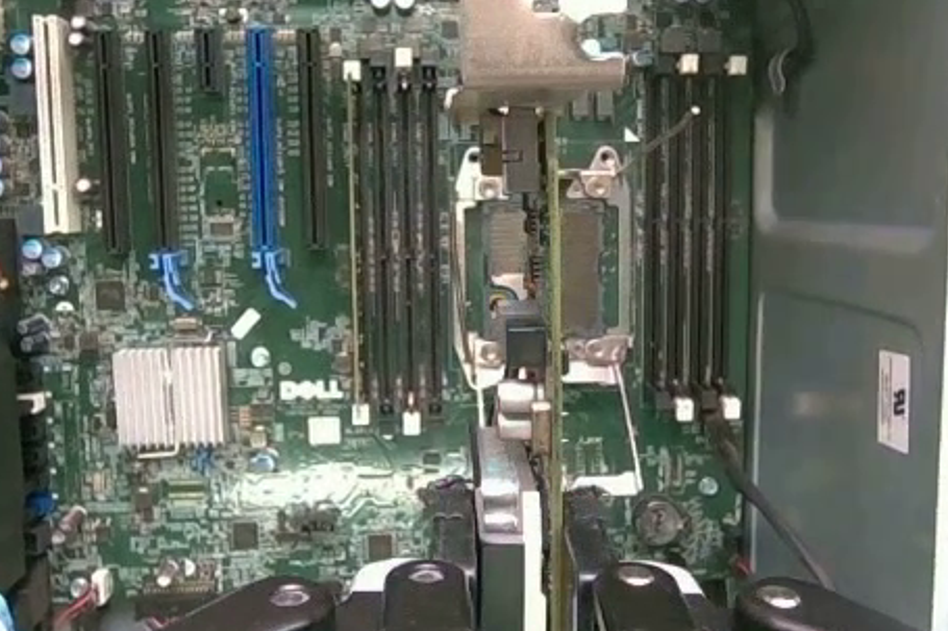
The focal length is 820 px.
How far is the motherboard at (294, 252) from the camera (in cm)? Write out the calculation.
Actual size ~ 30.4 cm
Edge pixels: (21, 271), (746, 222)
Apparent size = sqrt((746 - 21)**2 + (271 - 222)**2) = 727 px
Depth = focal length * actual size / apparent size = 820 * 30.4 / 727 = 34.3 cm
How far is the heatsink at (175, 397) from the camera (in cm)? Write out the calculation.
Actual size ~ 4.6 cm
Edge pixels: (115, 397), (226, 397)
Apparent size = 226 - 115 = 111 px
Depth = focal length * actual size / apparent size = 820 * 4.6 / 111 = 34.0 cm
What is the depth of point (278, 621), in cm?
9.7
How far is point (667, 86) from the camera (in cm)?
34.4
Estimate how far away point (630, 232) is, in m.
0.351
